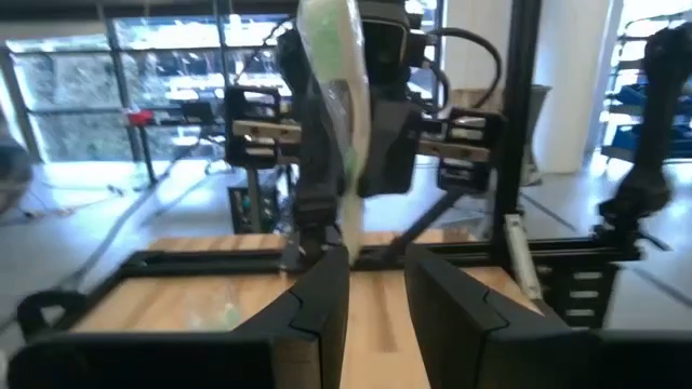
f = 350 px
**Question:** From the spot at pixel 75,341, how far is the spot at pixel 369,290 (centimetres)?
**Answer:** 60.0 centimetres

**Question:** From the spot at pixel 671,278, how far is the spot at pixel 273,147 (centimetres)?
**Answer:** 275.3 centimetres

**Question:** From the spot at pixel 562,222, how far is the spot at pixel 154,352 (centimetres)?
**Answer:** 326.9 centimetres

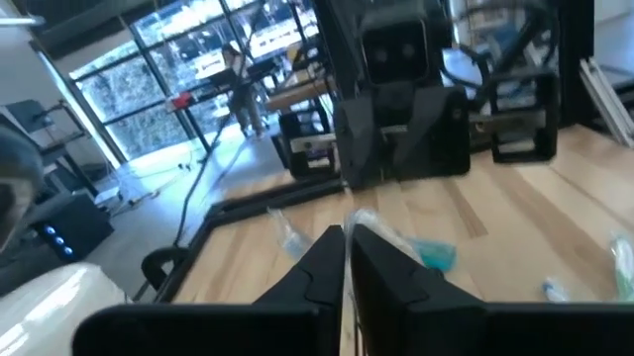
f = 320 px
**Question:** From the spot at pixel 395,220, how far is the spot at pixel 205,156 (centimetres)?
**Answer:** 407.7 centimetres

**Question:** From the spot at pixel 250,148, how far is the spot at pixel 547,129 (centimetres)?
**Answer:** 383.7 centimetres

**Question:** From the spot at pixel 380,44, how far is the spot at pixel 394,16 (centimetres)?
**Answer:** 1.9 centimetres

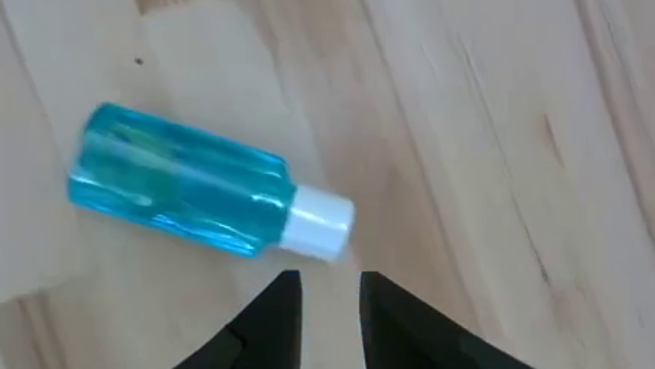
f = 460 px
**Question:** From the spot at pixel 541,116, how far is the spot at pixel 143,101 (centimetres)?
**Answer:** 14.7 centimetres

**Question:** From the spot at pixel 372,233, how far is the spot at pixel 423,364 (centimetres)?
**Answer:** 10.4 centimetres

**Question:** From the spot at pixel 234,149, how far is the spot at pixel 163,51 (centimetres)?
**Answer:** 4.8 centimetres

